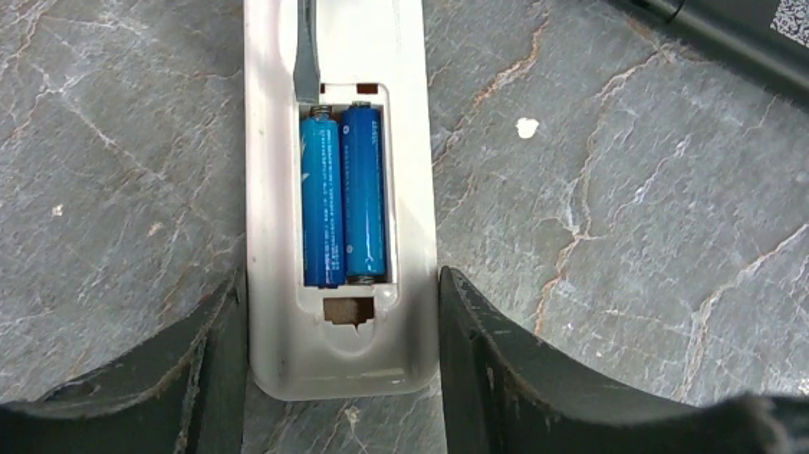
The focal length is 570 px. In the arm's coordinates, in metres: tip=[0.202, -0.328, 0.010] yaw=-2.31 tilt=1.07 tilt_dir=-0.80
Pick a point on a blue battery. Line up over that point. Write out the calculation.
Blue battery: pixel (322, 197)
Going straight down, the gripper lands at: (349, 287)
Offset right in the image ~ -0.007 m
Offset up in the image ~ 0.022 m
Image right, in the arm's axes = (cos(yaw), sin(yaw)) = (cos(-2.31), sin(-2.31)) = (-0.674, -0.739)
Image up, in the arm's axes = (-sin(yaw), cos(yaw)) = (0.739, -0.674)
Move = offset right * image right + offset up * image up = -0.007 * (-0.674, -0.739) + 0.022 * (0.739, -0.674) = (0.021, -0.010) m
Target = tip + move = (0.202, -0.328) + (0.021, -0.010) = (0.223, -0.338) m
Distance to move = sqrt(0.021**2 + (-0.010)**2) = 0.023 m
Already lined up (within 0.02 m)? 0.023 >= 0.02, so no
